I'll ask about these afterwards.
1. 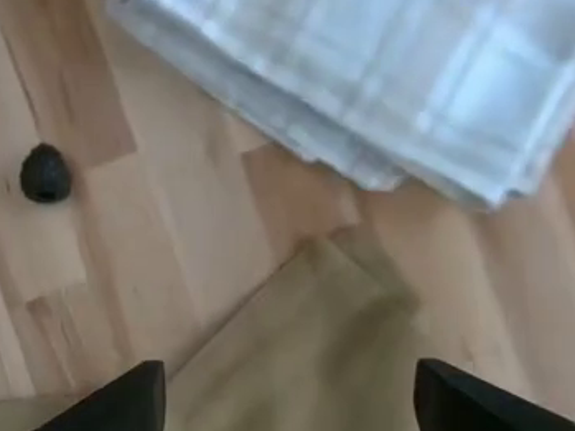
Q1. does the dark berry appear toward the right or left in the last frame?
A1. Left.

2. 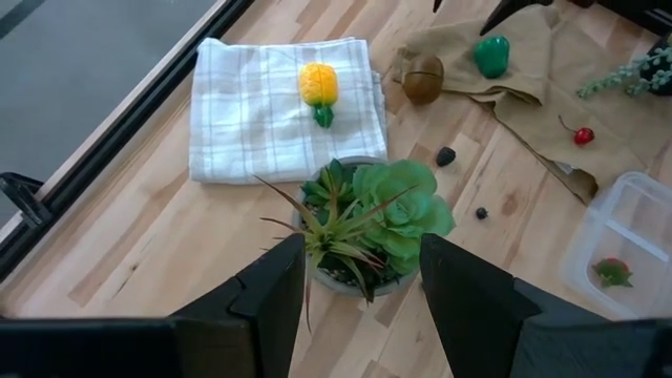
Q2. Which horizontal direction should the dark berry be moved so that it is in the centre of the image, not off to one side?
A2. Left.

